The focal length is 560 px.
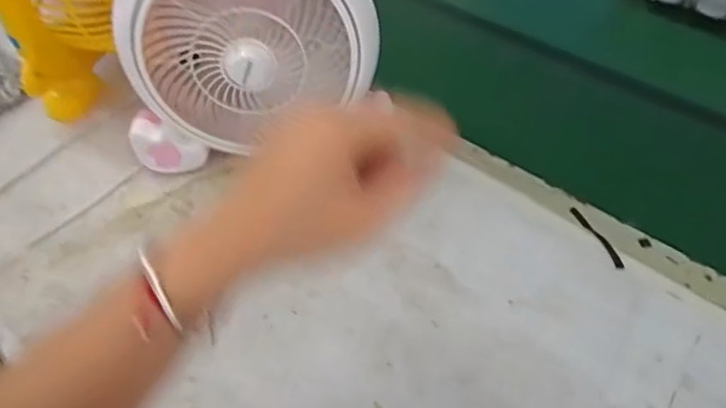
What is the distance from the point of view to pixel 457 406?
0.41m

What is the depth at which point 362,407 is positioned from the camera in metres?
0.41

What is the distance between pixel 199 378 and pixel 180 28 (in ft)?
0.92

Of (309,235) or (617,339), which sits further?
(617,339)

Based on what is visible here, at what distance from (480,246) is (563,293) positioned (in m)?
0.08

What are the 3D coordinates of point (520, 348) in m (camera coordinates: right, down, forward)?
(0.122, 0.111, 0.433)

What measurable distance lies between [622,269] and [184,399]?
0.37 metres

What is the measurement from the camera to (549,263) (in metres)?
0.48

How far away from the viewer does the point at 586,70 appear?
81.7 cm

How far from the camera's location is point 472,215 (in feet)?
1.67

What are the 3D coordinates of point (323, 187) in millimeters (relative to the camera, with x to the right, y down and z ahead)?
(-19, -8, 272)

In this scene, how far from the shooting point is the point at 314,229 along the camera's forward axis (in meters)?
0.28

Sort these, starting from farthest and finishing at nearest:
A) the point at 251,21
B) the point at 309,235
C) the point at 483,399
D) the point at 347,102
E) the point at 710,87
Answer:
the point at 710,87
the point at 347,102
the point at 251,21
the point at 483,399
the point at 309,235

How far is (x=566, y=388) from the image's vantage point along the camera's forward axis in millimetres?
409

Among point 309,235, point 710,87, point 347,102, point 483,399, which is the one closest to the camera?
point 309,235

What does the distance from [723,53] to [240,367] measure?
74.6 cm

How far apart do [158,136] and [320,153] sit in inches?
12.33

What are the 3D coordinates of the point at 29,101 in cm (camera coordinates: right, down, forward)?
(-38.3, -11.8, 64.3)

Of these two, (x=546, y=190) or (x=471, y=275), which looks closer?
(x=471, y=275)

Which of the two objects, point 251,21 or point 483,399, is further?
point 251,21

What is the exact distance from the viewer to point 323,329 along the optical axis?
17.55 inches

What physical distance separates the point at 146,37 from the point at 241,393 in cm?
29.3

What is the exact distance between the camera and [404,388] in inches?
16.42
